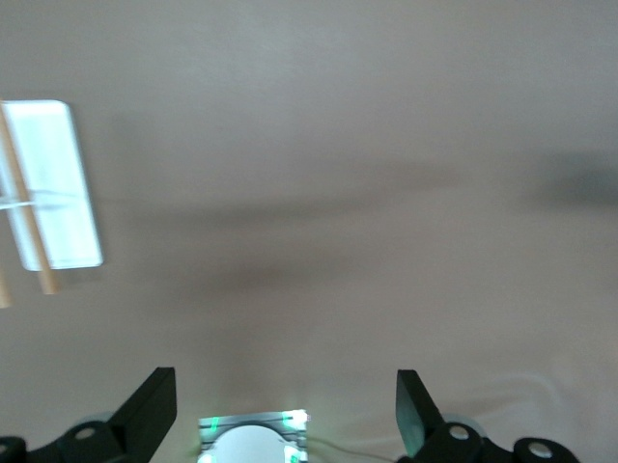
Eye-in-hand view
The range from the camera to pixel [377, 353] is 69.4 cm.
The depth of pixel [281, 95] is 53.6 cm.
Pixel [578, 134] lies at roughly 61.1 cm from the camera.
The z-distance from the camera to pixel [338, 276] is 63.5 cm.
